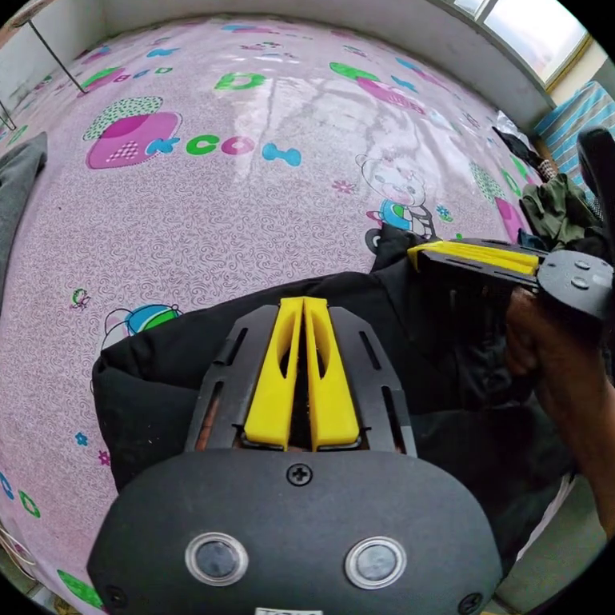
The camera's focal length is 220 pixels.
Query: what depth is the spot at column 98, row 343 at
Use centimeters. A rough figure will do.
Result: 16 cm.
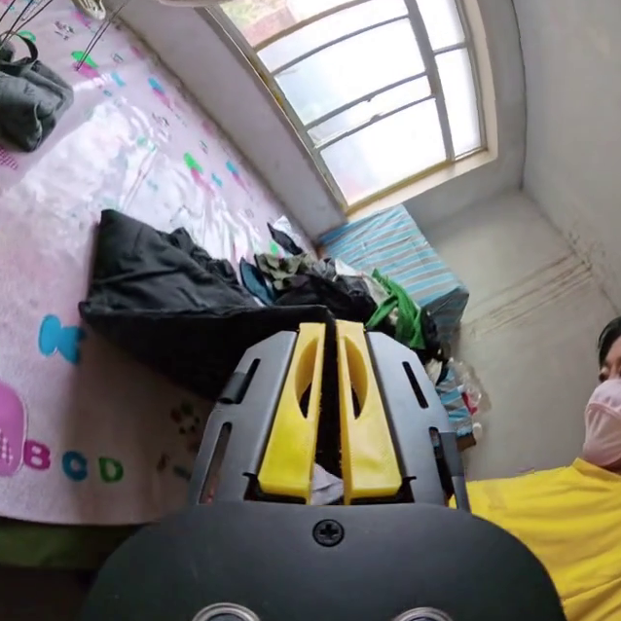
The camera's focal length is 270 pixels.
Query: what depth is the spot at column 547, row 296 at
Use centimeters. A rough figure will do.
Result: 249 cm.
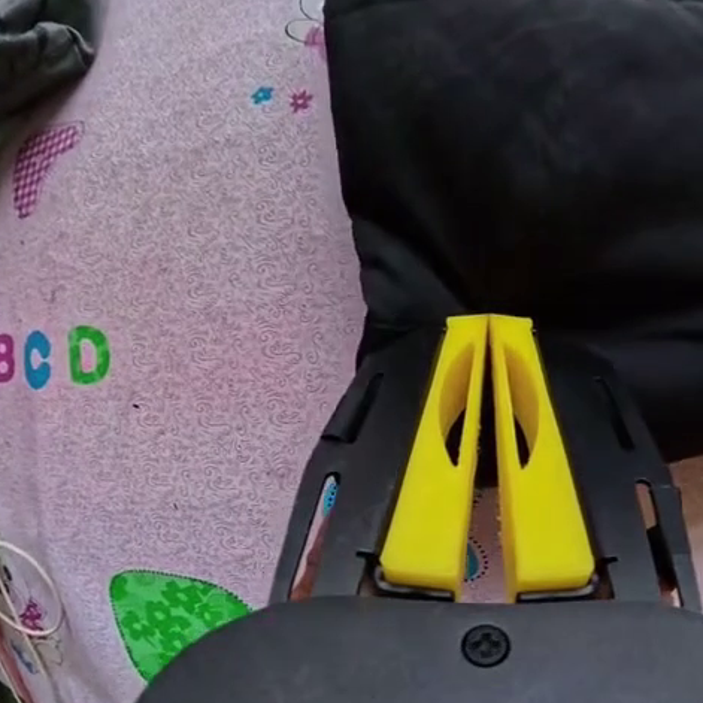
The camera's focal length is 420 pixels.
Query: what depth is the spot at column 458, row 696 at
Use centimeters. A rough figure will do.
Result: 4 cm.
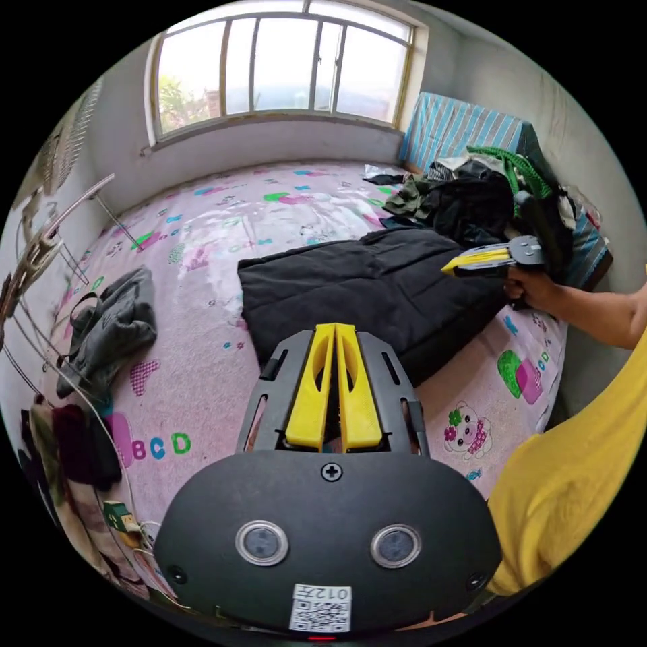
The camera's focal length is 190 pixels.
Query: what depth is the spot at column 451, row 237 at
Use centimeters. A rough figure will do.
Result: 72 cm.
